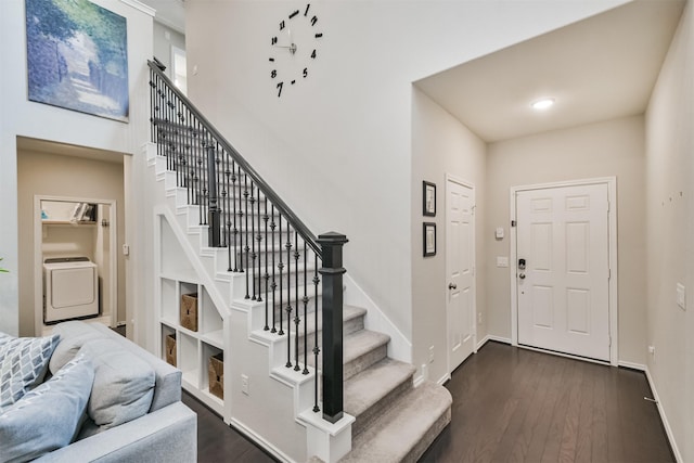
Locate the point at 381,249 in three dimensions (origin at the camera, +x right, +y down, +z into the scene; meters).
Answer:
(0.31, 0.17, 2.94)

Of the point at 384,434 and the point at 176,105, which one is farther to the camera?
the point at 176,105

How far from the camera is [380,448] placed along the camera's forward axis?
199 cm

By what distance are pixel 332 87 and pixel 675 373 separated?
3.60 m

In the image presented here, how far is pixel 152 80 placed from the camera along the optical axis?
395 cm

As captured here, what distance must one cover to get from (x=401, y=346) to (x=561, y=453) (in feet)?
4.13

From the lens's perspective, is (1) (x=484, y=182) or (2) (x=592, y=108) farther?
(1) (x=484, y=182)

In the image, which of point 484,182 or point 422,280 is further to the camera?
point 484,182

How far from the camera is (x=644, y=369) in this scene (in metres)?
3.37

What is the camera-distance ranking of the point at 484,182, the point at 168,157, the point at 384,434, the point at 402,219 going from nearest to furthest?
the point at 384,434 < the point at 402,219 < the point at 168,157 < the point at 484,182

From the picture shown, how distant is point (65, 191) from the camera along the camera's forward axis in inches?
176

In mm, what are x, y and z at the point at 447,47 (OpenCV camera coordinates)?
(785, -1442, 2527)

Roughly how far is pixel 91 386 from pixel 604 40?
3613 mm

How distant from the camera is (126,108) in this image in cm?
388

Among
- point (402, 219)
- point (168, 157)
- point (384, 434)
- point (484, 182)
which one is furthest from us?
point (484, 182)

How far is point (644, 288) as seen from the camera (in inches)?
132

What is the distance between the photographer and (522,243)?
411 cm

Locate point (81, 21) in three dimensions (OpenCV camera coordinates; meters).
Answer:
(-2.92, -2.32, 3.56)

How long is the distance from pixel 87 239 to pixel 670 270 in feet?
26.1

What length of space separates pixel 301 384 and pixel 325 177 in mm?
2025

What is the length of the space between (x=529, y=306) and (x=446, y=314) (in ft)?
4.97

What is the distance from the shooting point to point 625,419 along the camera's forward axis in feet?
8.49

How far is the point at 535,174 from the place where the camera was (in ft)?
13.2
